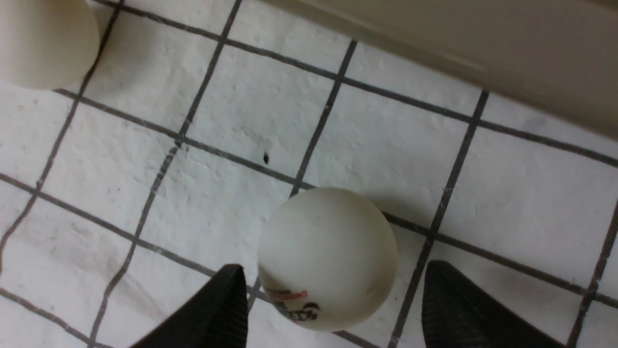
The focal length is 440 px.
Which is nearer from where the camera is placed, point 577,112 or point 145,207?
point 577,112

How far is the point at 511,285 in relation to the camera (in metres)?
0.134

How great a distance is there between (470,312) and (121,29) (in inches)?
6.32

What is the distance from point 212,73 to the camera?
16.3 centimetres

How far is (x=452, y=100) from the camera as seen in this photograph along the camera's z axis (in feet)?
0.479

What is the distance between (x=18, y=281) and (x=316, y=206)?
0.125 m

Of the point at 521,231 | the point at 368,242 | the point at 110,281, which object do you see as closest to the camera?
the point at 368,242

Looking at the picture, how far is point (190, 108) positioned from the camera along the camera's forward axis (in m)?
0.162

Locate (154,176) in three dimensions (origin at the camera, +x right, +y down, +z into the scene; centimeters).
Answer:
(-6.0, -0.2, 16.0)

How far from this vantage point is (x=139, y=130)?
164 mm

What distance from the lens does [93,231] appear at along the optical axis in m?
0.162

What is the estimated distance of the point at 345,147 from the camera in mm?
150

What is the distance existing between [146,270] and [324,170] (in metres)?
0.072

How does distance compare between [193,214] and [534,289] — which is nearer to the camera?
[534,289]

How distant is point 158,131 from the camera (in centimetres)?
16.3

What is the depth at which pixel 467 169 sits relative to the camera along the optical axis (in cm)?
14.2

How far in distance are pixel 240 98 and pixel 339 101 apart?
3.6 cm

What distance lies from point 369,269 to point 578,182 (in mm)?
75

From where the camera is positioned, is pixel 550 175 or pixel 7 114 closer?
pixel 550 175

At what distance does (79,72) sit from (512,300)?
168 millimetres

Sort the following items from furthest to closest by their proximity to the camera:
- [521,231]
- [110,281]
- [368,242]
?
[110,281], [521,231], [368,242]

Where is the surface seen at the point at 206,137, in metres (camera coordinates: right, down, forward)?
(-0.041, -0.016, 0.159)

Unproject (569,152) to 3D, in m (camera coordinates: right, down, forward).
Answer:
(0.078, -0.009, 0.137)
